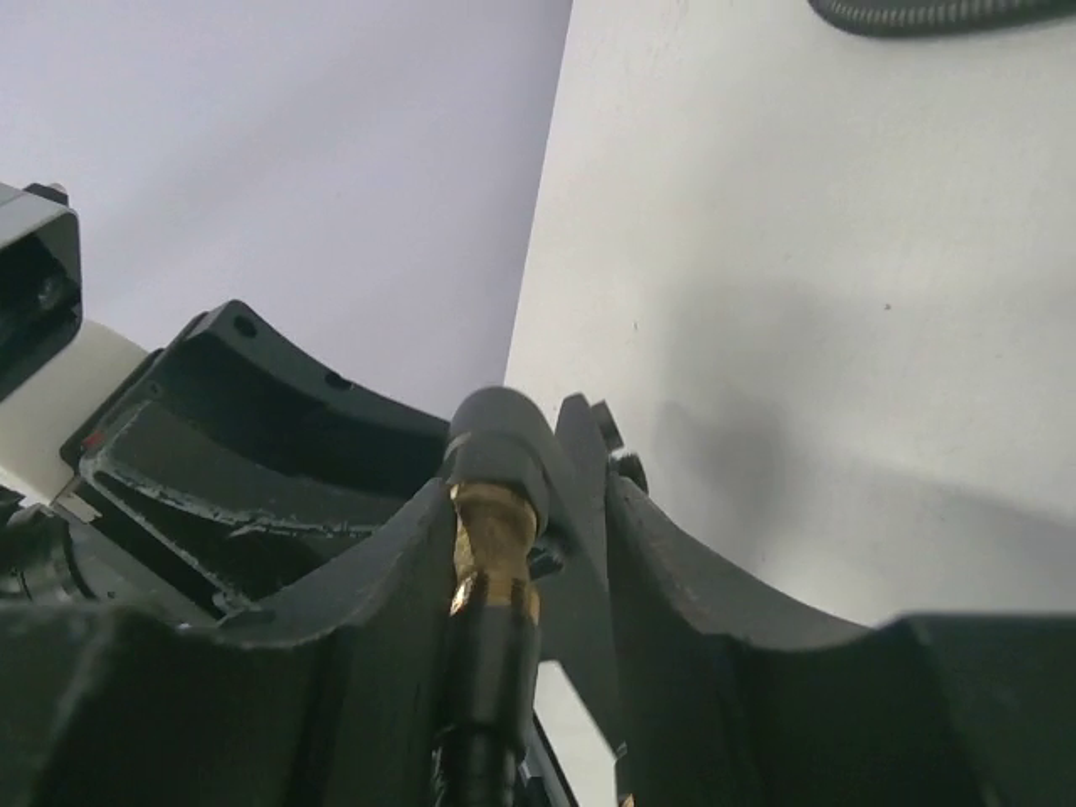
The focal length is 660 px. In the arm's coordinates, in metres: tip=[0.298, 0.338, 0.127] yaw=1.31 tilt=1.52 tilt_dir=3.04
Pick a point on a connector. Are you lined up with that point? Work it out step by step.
Connector: pixel (491, 547)
Where the gripper would land if it went straight down: (926, 540)
Offset right in the picture ≈ -0.001 m
Offset up in the picture ≈ -0.014 m
Picture right, in the arm's axes = (cos(yaw), sin(yaw)) = (cos(1.31), sin(1.31)) = (0.258, 0.966)
Picture up, in the arm's axes = (-sin(yaw), cos(yaw)) = (-0.966, 0.258)
Move = offset right × picture right + offset up × picture up = -0.001 × (0.258, 0.966) + (-0.014) × (-0.966, 0.258) = (0.013, -0.005) m
Goal = tip + move = (0.298, 0.338) + (0.013, -0.005) = (0.311, 0.333) m
Distance to move = √(0.013² + (-0.005)²) = 0.014 m
Lined up (within 0.02 m)? 0.014 < 0.02, so yes
